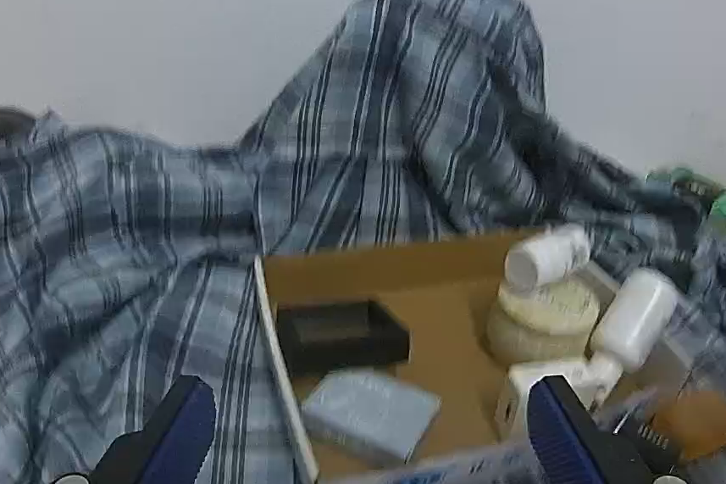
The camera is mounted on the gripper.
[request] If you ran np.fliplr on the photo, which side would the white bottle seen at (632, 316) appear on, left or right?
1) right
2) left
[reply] 2
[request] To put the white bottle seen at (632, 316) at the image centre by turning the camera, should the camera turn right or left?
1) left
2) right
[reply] 2
